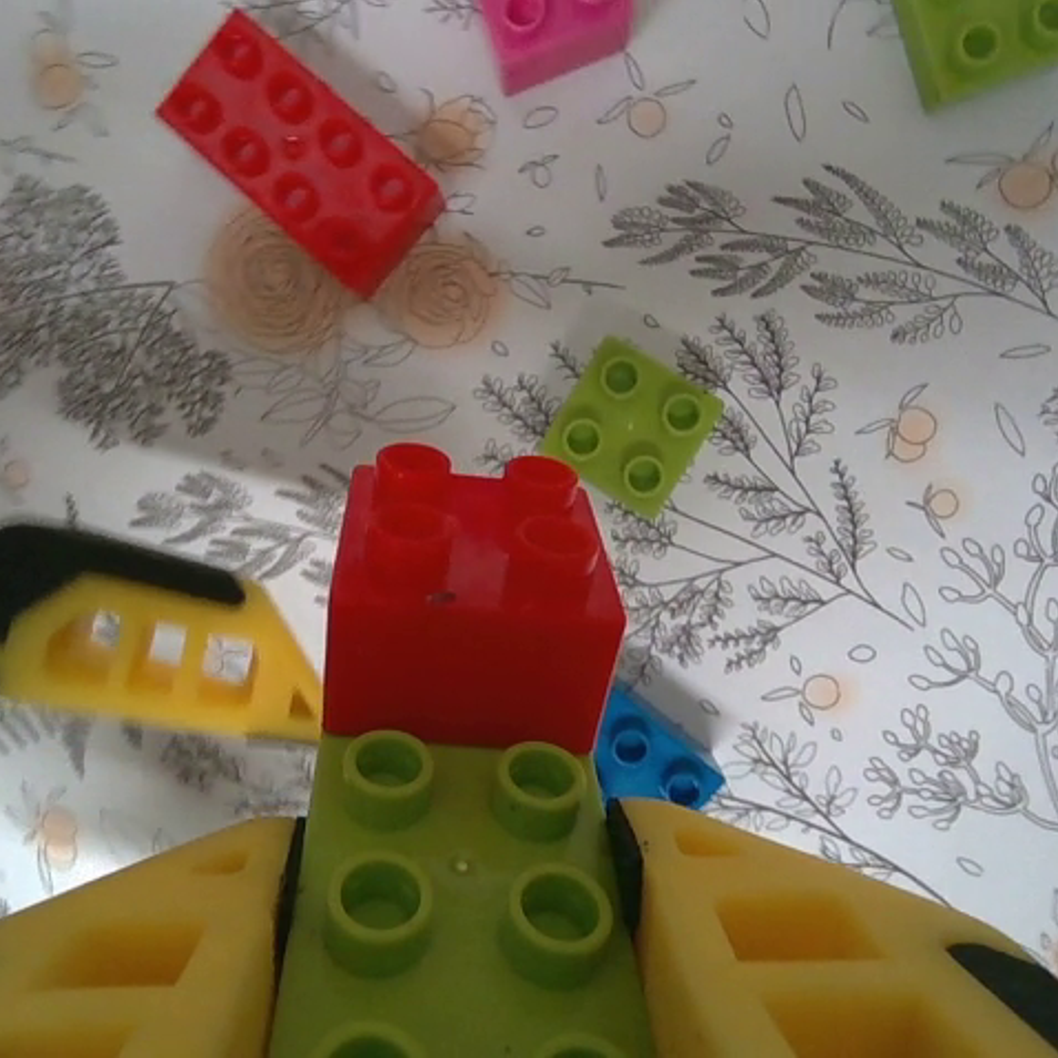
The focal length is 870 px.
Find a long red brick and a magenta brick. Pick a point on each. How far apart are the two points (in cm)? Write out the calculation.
Long red brick: pixel (299, 151), depth ≈ 19.9 cm
Magenta brick: pixel (554, 32), depth ≈ 19.1 cm
Difference in the image plane ≈ 6.3 cm
Depth difference = 19.9 - 19.1 = 0.8 cm
Distance = sqrt(difference in the image plane^2 + depth difference^2) = sqrt(6.3^2 + 0.8^2) = 6.4 cm
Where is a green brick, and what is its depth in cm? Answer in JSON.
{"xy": [450, 884], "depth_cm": 8.1}
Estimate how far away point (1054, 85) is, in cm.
19.8
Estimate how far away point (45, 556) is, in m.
0.12
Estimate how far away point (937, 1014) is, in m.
0.06
